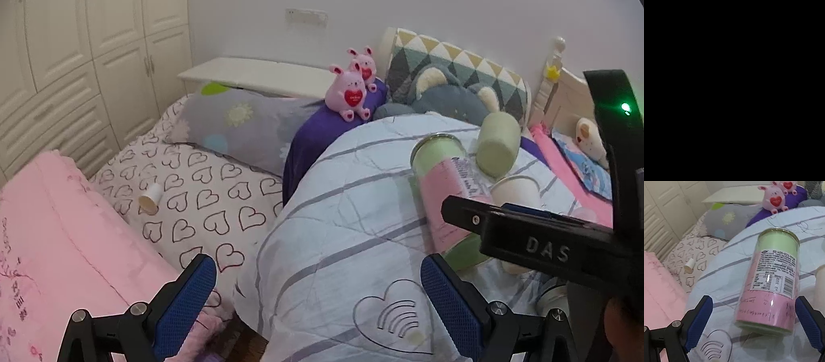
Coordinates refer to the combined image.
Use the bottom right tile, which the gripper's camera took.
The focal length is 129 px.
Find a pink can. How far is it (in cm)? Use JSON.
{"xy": [772, 286], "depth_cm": 12.2}
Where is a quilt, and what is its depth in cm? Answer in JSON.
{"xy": [734, 255], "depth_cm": 25.0}
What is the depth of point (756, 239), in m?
0.262
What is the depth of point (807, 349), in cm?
12.3
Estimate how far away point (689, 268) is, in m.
0.852
